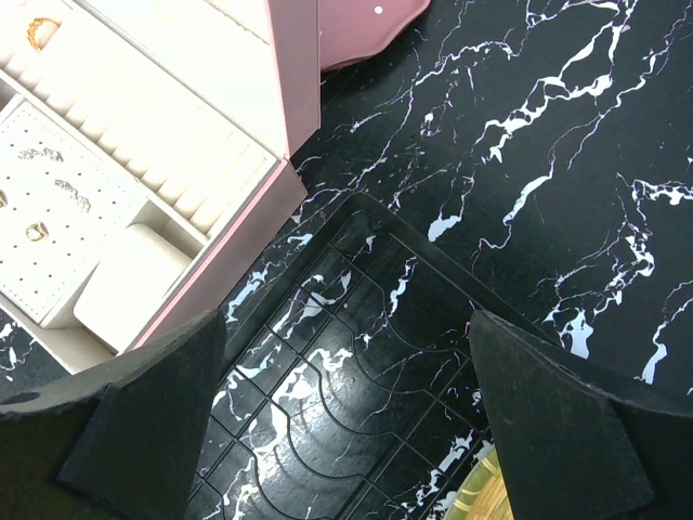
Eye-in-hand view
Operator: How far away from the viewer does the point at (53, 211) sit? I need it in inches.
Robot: The point at (53, 211) sits about 9.9in away.
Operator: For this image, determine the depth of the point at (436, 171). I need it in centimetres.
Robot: Approximately 31.8cm.
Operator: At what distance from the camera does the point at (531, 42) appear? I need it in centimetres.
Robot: That's 32.4cm.
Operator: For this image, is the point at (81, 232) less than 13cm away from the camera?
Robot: no
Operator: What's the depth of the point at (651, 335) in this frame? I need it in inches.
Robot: About 11.8in.
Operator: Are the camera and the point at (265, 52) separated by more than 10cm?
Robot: yes
